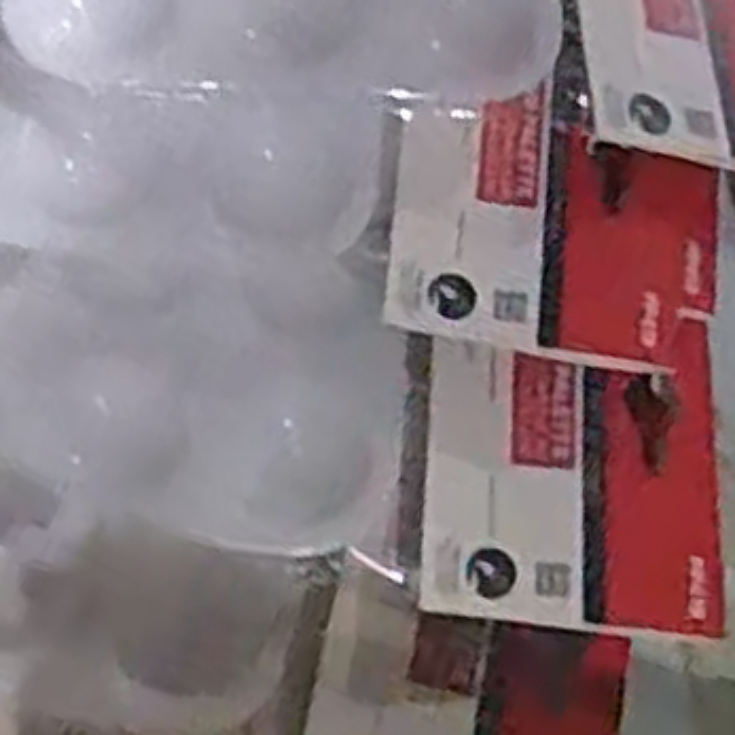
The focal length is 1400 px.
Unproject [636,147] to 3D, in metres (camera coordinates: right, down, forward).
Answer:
(0.059, -0.049, 0.312)

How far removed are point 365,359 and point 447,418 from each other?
22 millimetres

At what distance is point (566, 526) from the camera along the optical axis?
304mm

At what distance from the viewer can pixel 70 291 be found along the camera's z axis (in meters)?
0.301

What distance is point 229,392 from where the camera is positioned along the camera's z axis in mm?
302

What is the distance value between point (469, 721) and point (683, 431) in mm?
77

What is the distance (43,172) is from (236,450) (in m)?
0.074

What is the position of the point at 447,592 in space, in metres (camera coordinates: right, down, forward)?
(0.016, 0.046, 0.298)

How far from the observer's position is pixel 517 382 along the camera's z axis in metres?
0.306

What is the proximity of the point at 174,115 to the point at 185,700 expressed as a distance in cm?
12.4

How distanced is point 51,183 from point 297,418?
74 mm

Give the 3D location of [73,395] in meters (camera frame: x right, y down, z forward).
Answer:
(-0.064, 0.006, 0.300)

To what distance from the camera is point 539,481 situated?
30.7cm

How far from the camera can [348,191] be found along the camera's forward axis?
30.4cm

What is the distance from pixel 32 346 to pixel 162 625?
0.216 feet

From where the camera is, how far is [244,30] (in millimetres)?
309

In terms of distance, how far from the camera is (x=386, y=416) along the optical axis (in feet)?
0.995

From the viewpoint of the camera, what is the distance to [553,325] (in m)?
0.307
